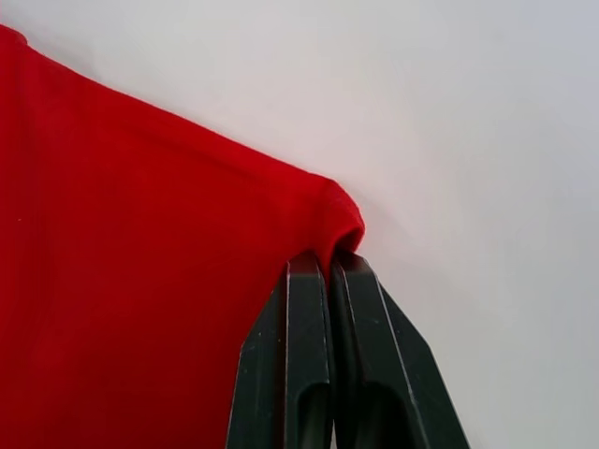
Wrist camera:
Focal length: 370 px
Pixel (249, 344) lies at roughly 63 mm from the camera.
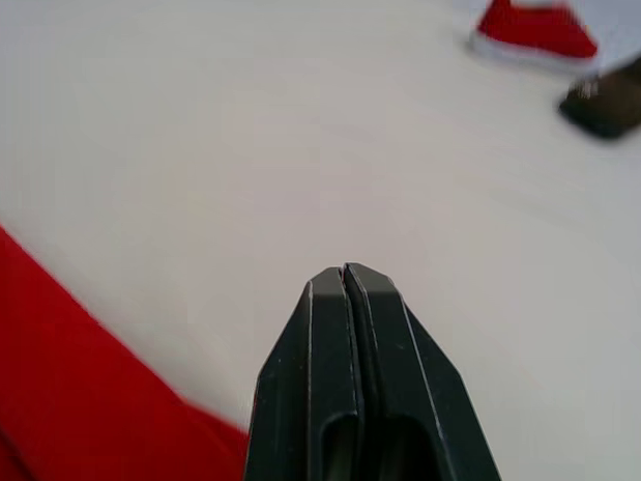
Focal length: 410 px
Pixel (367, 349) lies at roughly 66 mm from the camera.
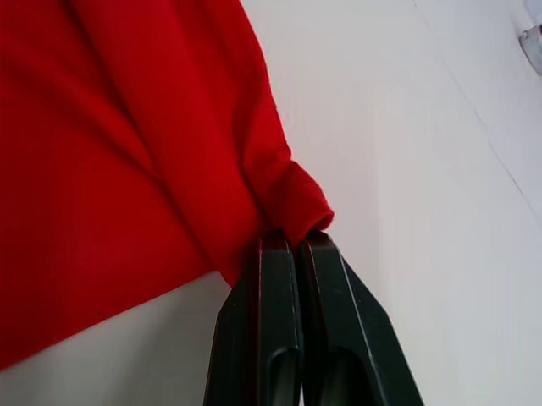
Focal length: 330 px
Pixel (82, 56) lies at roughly 95 mm from the camera.
